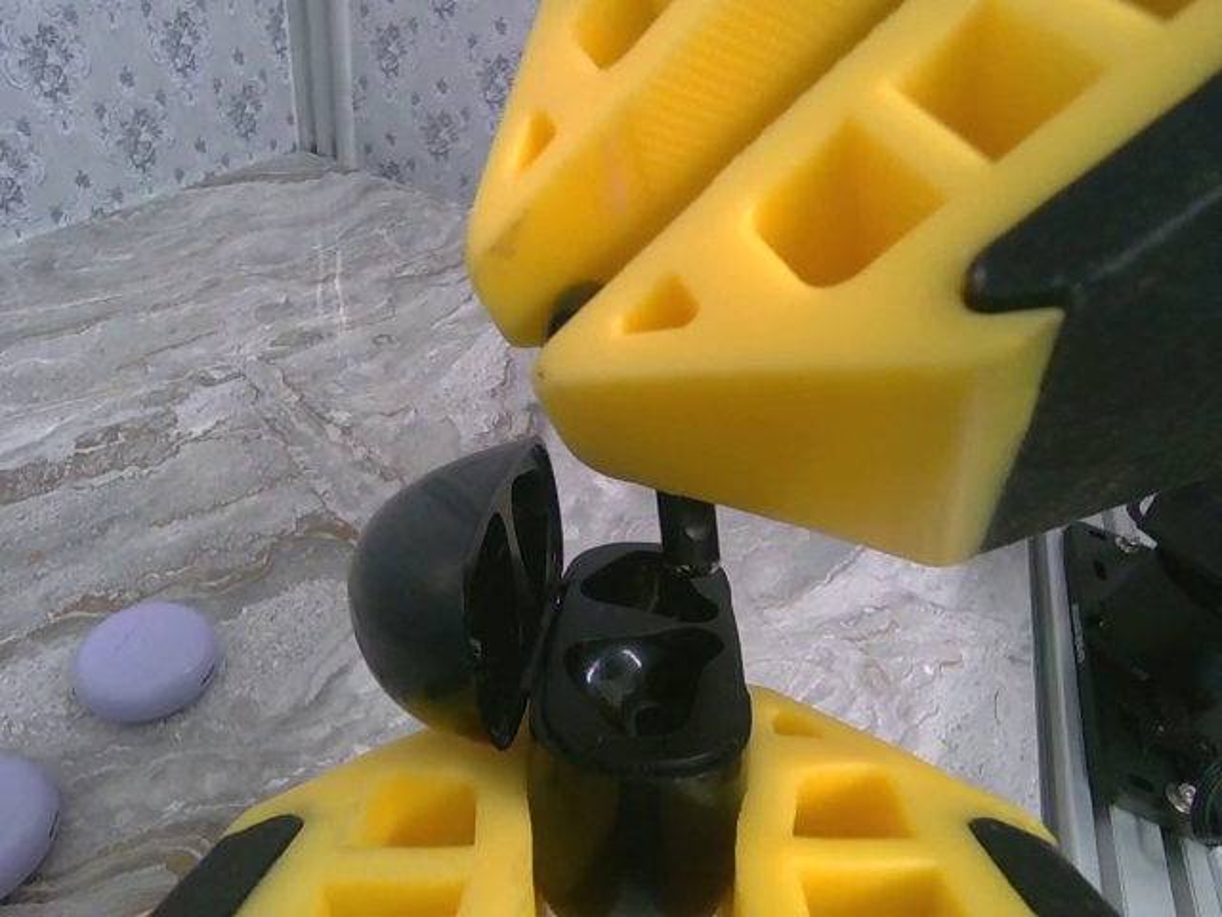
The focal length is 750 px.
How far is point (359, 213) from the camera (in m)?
0.655
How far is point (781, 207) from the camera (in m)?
0.054
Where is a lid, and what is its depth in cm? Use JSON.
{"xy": [461, 554], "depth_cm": 6.7}
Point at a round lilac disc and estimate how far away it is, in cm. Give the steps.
Position in the image: (146, 663)
Endpoints: (147, 604), (147, 721)
Size in the image = 721 - 604 = 117 px
Actual size ≈ 4.5 cm
Depth = focal length · actual size / size in the image = 750 · 4.5 / 117 = 28.8 cm
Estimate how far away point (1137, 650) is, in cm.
36.6
